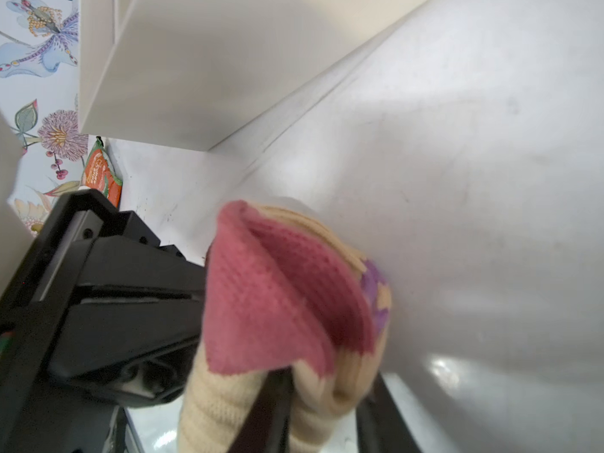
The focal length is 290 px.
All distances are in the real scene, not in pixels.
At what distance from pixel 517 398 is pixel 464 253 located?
0.120 feet

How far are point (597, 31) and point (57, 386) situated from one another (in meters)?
0.169

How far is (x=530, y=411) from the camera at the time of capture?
73 mm

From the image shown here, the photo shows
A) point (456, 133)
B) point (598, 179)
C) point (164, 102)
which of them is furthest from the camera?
point (164, 102)

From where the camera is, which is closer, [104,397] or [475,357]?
[475,357]

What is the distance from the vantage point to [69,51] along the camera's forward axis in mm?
573

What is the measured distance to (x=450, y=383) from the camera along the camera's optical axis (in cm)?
8.8

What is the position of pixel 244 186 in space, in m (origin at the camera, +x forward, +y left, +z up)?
(0.166, 0.032, 0.022)

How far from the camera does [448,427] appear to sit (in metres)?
0.089

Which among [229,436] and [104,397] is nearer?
[229,436]

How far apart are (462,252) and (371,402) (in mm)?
46

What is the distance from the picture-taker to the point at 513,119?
69 millimetres

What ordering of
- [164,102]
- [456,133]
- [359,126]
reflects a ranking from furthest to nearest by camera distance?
[164,102] → [359,126] → [456,133]

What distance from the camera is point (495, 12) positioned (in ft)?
0.230

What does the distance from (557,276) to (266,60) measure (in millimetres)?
110

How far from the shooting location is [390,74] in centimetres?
9.4

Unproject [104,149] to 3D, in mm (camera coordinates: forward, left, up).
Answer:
(431, 286, 107)

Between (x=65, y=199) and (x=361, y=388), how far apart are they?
138 millimetres

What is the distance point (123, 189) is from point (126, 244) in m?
0.305

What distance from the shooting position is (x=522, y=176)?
69mm

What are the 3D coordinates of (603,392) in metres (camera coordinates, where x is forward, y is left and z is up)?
(0.063, -0.068, -0.035)

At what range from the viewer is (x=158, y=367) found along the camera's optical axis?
0.126 meters

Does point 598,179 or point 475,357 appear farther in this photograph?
point 475,357
